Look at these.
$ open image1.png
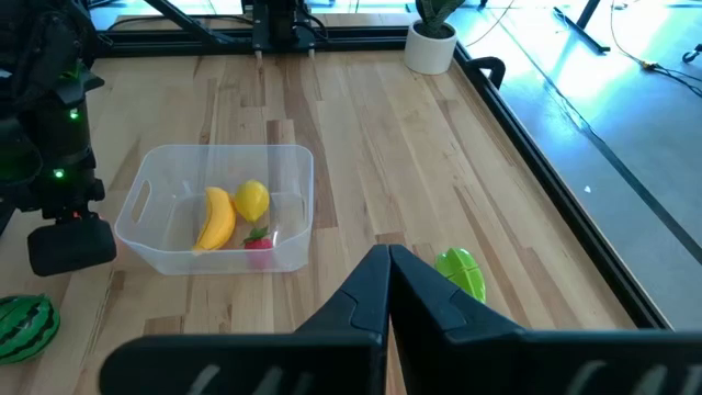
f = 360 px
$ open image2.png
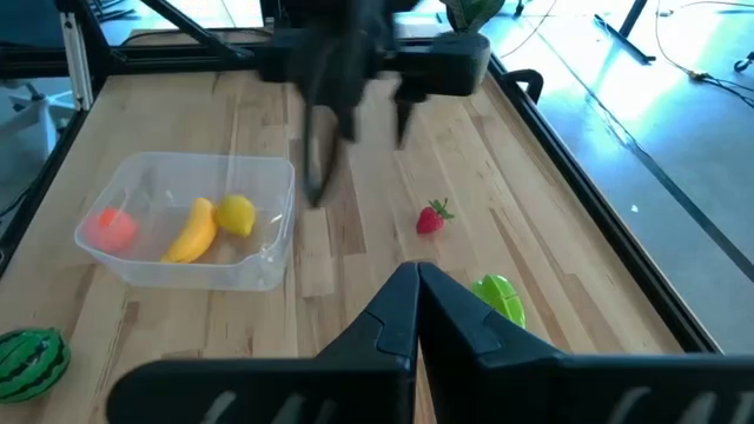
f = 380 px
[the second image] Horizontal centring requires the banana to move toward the right.
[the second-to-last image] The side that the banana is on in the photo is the left.
